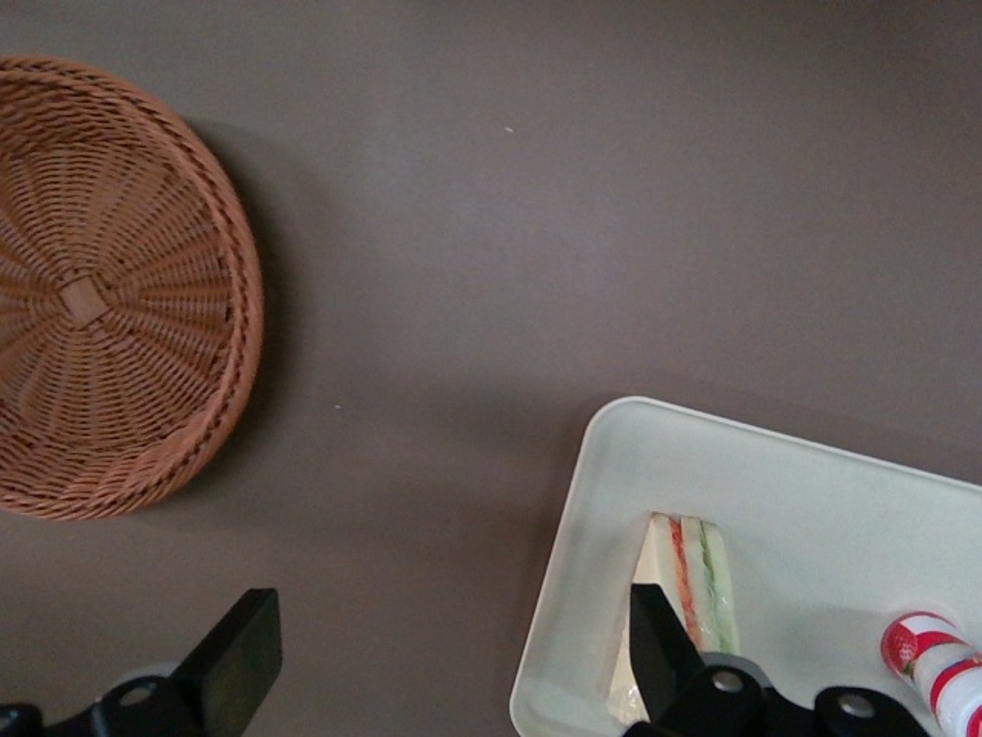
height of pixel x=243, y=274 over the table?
approx. 0.054 meters
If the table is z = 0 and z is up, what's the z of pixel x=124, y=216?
approx. 0.015 meters
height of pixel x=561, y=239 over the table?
approx. 0.000 meters
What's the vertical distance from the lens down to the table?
approx. 0.407 meters
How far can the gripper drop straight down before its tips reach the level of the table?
approx. 0.251 meters
